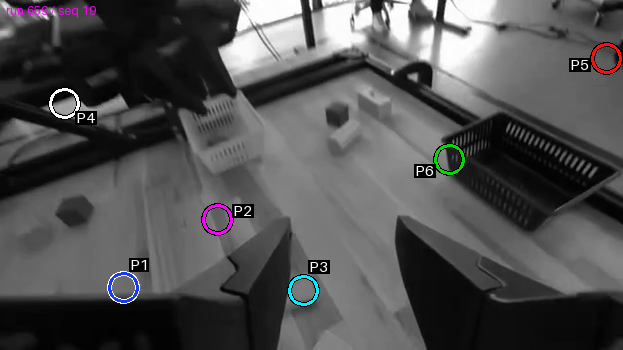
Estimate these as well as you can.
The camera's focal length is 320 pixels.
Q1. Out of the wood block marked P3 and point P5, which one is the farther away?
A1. I think point P5.

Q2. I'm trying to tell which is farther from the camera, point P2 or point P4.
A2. The more distant is point P4.

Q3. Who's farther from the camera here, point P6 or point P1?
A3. Point P6.

